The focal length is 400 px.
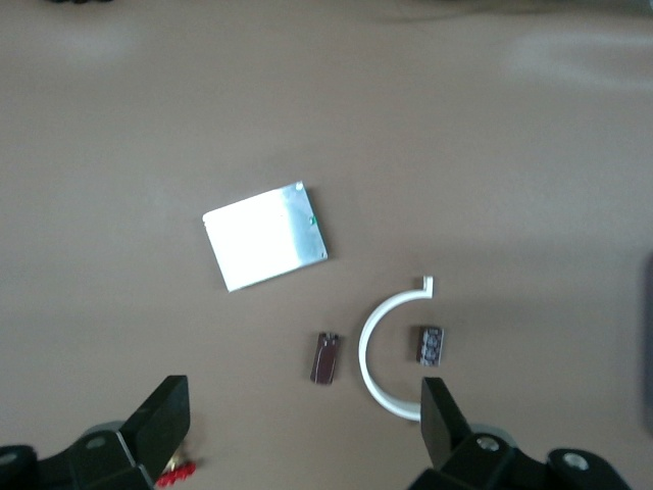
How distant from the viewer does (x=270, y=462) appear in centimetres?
53.4

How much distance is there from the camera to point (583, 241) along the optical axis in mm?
520

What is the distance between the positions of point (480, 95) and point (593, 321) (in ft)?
1.100

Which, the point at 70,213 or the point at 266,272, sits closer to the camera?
the point at 266,272

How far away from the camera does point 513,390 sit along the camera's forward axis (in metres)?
0.528

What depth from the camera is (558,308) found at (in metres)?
0.523

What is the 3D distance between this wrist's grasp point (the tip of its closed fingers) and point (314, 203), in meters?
0.378

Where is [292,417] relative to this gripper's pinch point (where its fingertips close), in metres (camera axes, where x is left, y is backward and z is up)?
(0.040, -0.368, -0.164)

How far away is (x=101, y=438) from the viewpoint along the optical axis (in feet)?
0.343

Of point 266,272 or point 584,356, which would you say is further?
point 584,356

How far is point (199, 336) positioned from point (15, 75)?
42.1 cm

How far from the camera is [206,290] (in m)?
0.526

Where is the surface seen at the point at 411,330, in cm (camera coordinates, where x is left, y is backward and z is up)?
(-10.9, -52.6, -10.8)

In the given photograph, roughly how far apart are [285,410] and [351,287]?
0.190 m

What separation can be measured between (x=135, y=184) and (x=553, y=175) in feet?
1.813

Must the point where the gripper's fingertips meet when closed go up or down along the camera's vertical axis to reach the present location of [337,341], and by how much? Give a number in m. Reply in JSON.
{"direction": "down", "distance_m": 0.057}

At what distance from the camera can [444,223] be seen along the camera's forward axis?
52.0 centimetres

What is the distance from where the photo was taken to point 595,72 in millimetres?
512

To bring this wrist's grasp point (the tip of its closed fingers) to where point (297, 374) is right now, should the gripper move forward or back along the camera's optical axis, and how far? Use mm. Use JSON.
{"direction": "forward", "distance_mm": 366}

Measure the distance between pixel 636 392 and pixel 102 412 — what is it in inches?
28.40

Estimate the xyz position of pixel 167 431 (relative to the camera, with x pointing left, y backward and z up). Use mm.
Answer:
(55, -133, -61)

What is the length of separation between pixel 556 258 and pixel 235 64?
1.624 feet

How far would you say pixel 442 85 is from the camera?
20.24 inches

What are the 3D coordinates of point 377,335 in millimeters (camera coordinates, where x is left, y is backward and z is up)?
(-63, -527, -114)
